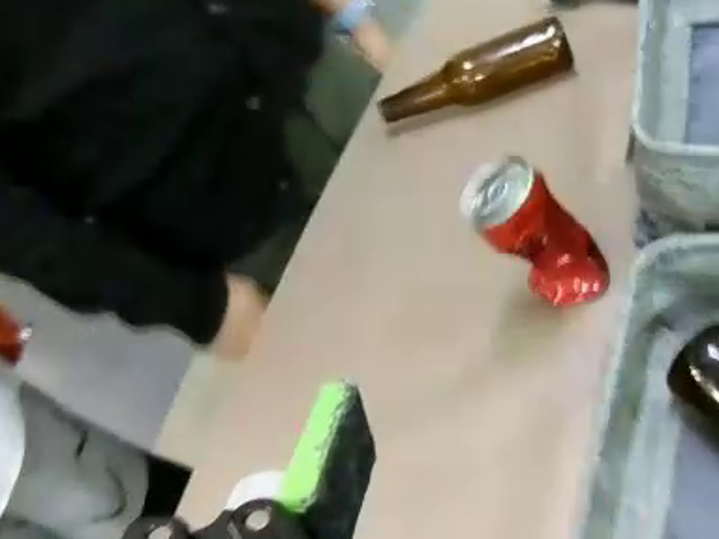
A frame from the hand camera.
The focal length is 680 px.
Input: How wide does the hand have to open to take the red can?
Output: ~0.044 metres
